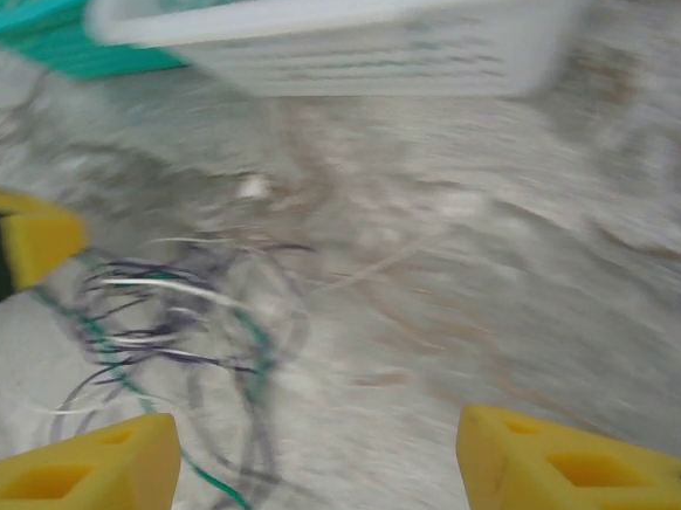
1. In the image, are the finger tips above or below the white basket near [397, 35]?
The finger tips appear below the white basket near [397, 35] in the image.
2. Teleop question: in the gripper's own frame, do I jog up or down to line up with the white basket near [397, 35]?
Shift up.
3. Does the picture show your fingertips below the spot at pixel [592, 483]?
No.
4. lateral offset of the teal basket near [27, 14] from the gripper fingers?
Around 19 centimeters left.
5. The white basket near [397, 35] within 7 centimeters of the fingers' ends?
no
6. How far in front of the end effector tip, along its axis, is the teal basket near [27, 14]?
28 centimeters more.
